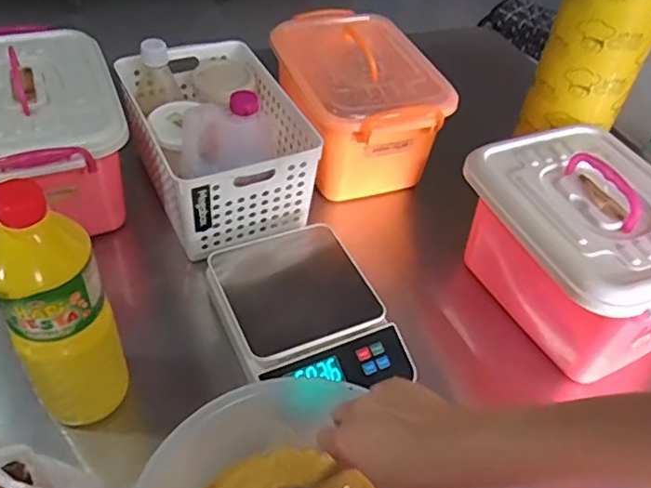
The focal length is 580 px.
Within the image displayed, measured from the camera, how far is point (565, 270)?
529 millimetres

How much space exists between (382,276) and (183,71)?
1.339ft

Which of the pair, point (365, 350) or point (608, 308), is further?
point (365, 350)

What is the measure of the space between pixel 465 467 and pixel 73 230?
0.323 meters

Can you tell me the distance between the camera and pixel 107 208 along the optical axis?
696 millimetres

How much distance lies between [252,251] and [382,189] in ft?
0.686

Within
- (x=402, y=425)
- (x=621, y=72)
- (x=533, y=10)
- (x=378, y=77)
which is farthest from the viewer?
(x=533, y=10)

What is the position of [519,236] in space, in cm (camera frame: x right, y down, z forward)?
(19.1, -0.7, 57.3)

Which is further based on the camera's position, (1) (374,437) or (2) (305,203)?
(2) (305,203)

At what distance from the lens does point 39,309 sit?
42.1 cm

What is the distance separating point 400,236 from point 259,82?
0.980ft

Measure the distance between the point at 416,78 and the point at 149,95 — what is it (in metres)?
0.356

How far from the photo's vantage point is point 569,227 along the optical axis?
1.860 feet

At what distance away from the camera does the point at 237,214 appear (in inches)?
26.55

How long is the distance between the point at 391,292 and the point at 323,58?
1.173ft

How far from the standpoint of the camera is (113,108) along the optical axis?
64.0 cm

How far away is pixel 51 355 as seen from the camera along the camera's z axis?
0.485 metres

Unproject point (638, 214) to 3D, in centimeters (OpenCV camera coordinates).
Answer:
(30.3, -2.9, 56.6)

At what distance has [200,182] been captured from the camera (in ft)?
2.000

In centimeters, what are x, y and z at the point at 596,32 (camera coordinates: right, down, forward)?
(29.2, -22.7, 62.7)

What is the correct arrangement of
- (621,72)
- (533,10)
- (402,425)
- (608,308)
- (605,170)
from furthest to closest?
1. (533,10)
2. (621,72)
3. (605,170)
4. (608,308)
5. (402,425)

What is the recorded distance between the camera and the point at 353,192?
794mm

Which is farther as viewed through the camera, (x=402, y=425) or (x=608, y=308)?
(x=608, y=308)
